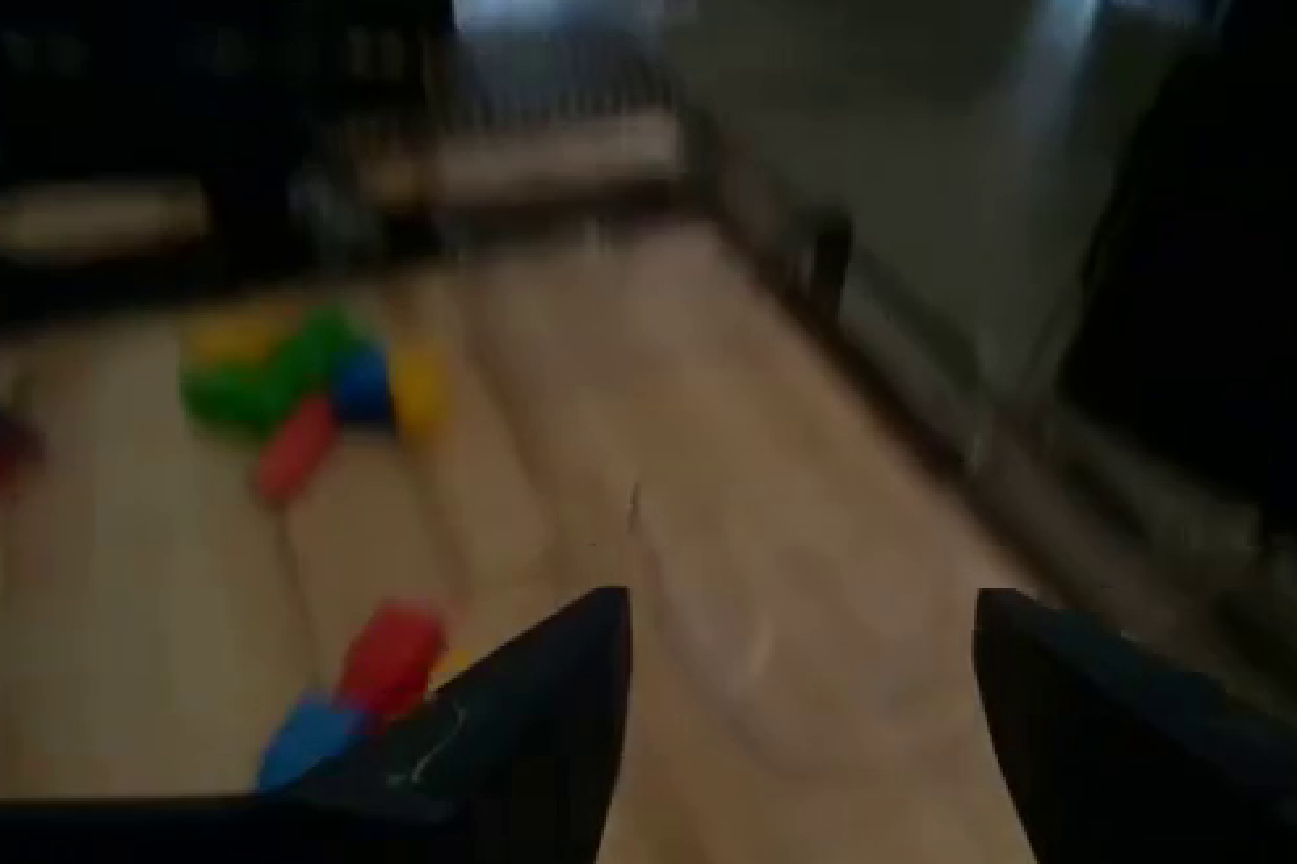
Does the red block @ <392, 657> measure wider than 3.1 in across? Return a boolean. False
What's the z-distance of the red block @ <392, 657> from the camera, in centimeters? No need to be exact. 40
